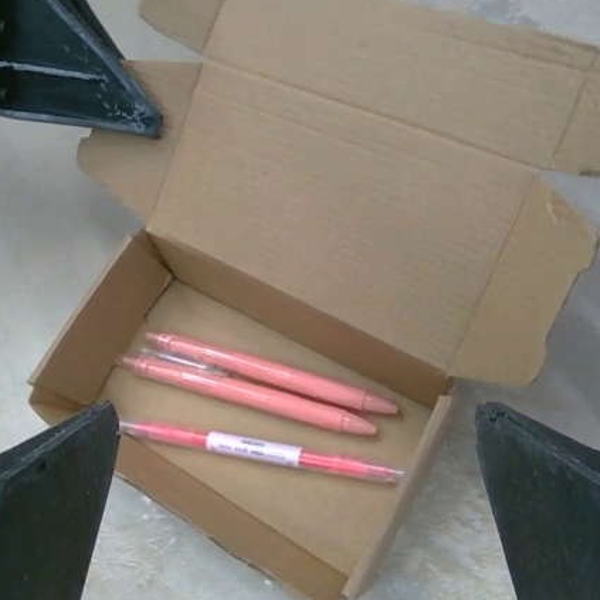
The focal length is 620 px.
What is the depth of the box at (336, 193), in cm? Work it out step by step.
True span ~ 23.5 cm
Opposite edges: (177, 513), (428, 9)
Span in the image = sqrt((428 - 177)**2 + (513 - 9)**2) = 563 px
Distance = focal length * true span / span in the image = 620 * 23.5 / 563 = 25.9 cm
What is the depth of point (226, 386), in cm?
32.3
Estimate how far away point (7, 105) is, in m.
0.293
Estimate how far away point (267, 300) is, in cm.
30.4
